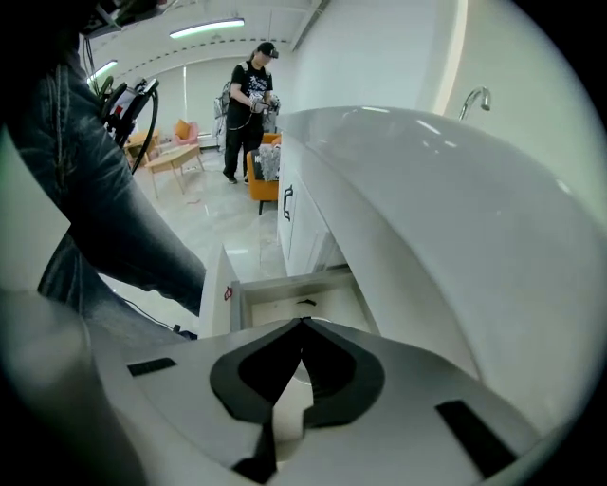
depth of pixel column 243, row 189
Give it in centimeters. 157.0 cm
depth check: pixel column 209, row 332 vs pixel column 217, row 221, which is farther Pixel column 217, row 221
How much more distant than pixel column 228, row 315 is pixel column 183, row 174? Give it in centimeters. 168.2 cm
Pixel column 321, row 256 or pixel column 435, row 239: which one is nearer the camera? Pixel column 435, row 239
